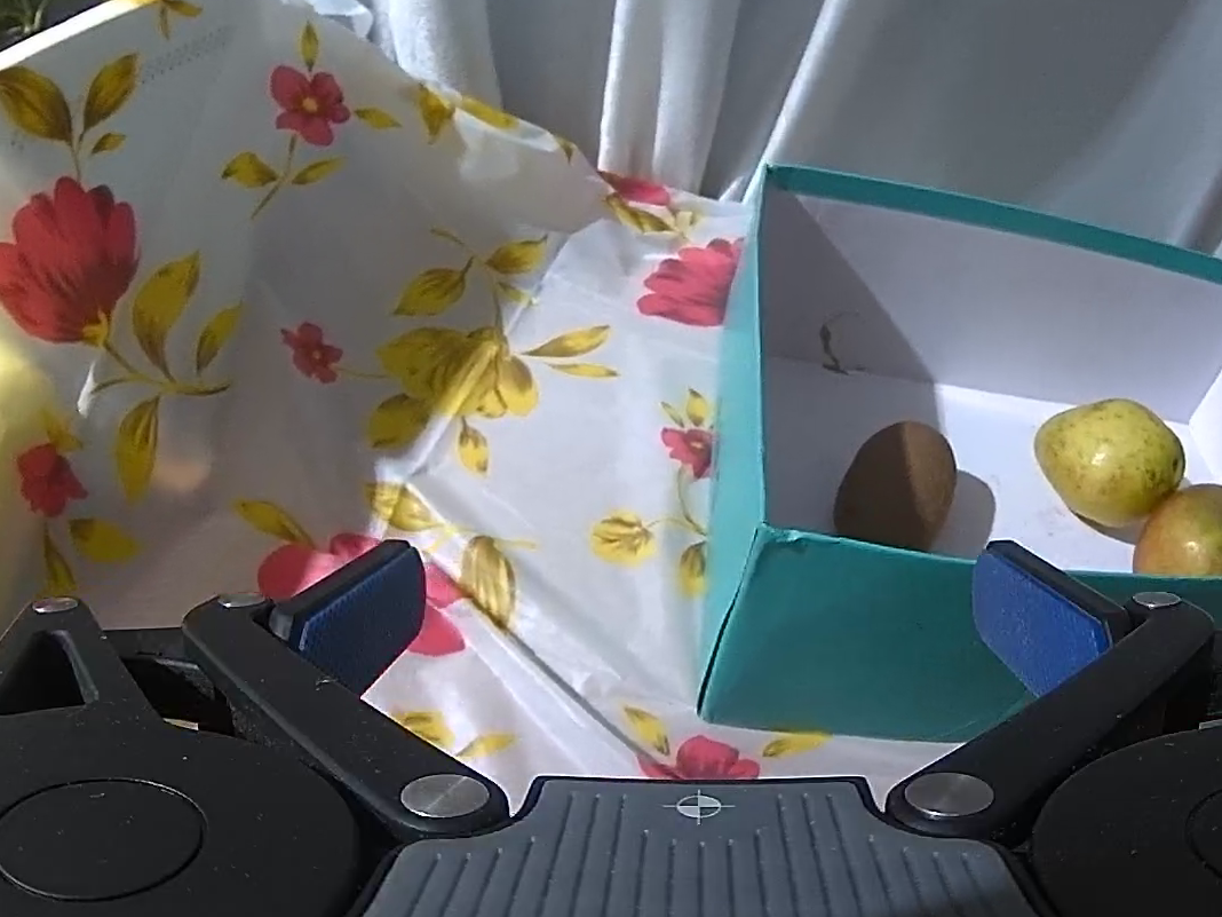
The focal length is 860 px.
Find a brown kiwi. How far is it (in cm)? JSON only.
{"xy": [894, 496], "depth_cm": 32.4}
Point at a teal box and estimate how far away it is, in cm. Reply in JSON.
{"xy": [880, 300], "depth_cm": 40.8}
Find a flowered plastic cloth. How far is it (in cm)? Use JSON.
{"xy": [238, 305], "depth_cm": 33.5}
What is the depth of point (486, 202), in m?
0.438
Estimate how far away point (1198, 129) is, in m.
0.481
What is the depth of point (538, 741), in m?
0.259
